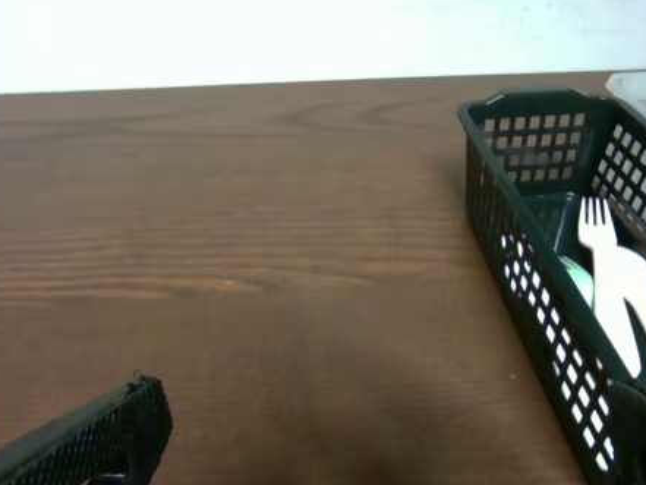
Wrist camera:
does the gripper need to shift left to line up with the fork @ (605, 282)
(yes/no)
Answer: no
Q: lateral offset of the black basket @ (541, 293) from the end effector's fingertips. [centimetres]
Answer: 8.3 cm to the right
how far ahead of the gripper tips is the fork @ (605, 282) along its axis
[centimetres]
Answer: 19.6 cm
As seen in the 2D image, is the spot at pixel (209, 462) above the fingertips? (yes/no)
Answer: no
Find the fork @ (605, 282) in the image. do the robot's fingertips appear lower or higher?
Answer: lower
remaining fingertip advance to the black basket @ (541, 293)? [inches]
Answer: 5.4 in
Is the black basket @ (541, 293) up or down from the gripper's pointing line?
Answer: down
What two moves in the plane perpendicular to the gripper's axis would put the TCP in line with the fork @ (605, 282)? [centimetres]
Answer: 14.7 cm to the right, then 9.3 cm down
